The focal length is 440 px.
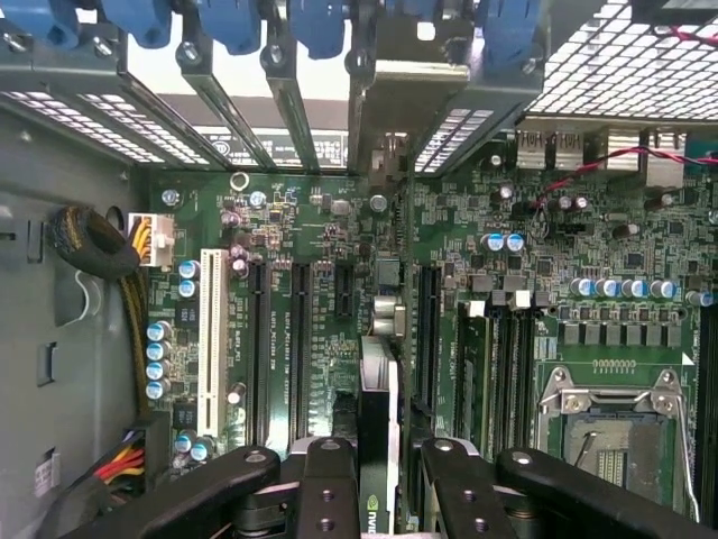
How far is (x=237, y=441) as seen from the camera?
8.38 inches

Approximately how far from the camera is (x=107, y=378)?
19.1 cm

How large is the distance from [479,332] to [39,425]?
171 millimetres

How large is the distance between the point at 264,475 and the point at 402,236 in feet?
0.468

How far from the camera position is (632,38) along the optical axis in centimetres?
11.8

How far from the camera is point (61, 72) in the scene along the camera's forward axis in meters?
0.104

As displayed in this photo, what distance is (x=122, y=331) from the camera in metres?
0.202

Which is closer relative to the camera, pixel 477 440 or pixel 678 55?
pixel 678 55

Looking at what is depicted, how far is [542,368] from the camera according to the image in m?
0.218

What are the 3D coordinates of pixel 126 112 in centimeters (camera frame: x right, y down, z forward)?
(-7.0, -4.9, 13.2)

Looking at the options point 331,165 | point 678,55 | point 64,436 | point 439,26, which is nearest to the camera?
point 439,26

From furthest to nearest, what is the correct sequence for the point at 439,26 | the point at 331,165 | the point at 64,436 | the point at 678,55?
1. the point at 331,165
2. the point at 64,436
3. the point at 678,55
4. the point at 439,26

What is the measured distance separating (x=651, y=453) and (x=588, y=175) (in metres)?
0.142

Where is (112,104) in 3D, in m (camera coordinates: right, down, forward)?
(-0.071, -0.049, 0.126)

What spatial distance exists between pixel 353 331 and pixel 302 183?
0.250 feet

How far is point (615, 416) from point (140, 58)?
246 millimetres

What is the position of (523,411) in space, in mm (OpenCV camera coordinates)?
(82, 68, 217)

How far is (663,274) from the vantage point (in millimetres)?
220

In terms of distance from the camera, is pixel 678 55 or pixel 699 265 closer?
pixel 678 55

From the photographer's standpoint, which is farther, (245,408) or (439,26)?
(245,408)

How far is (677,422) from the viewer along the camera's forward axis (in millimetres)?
220

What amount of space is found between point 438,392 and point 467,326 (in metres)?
0.037

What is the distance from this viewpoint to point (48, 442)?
0.156 metres
